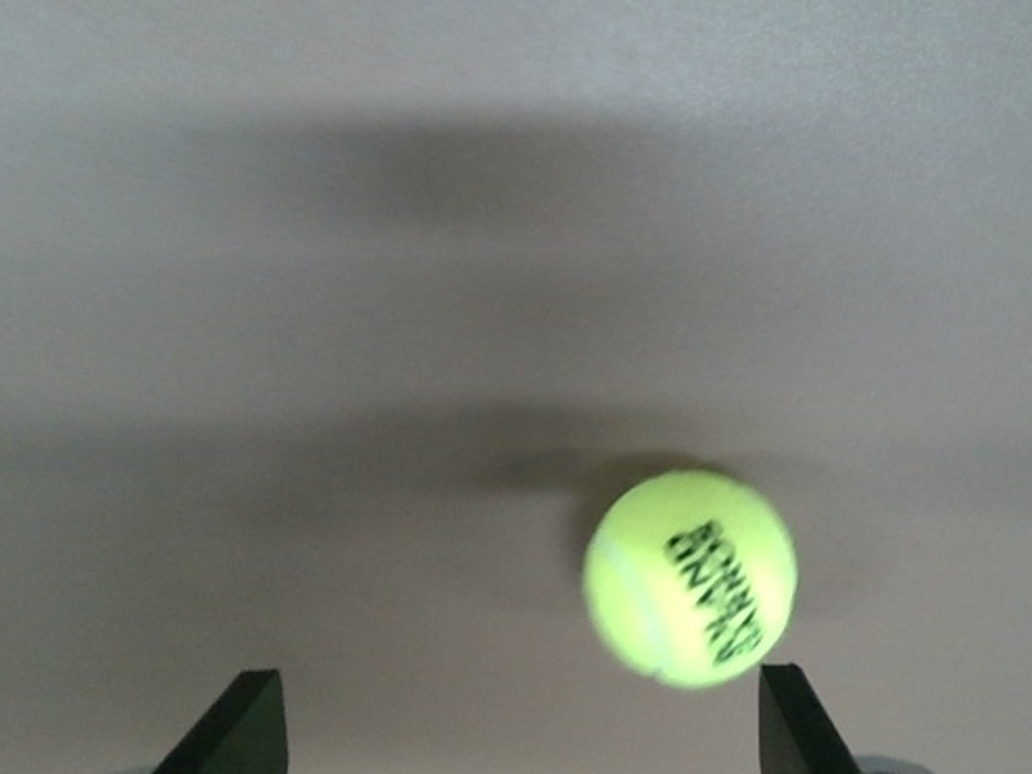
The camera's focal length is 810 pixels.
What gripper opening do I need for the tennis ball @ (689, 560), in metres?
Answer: Best guess: 0.065 m.
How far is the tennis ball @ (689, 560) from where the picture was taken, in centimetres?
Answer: Somewhere near 24.0 cm.
